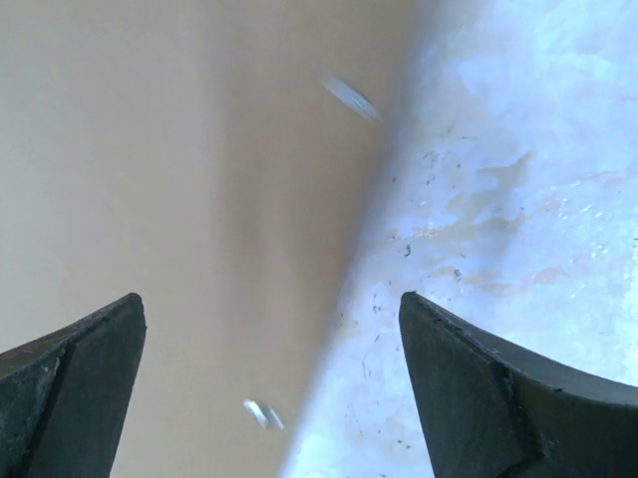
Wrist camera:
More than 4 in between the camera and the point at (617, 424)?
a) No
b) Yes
a
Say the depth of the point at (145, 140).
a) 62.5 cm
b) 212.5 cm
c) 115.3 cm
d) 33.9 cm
d
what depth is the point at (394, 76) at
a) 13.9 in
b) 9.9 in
b
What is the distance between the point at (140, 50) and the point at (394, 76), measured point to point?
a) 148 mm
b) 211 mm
b
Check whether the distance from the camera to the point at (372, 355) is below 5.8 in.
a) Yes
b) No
b
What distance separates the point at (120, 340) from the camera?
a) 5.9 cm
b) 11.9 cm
b
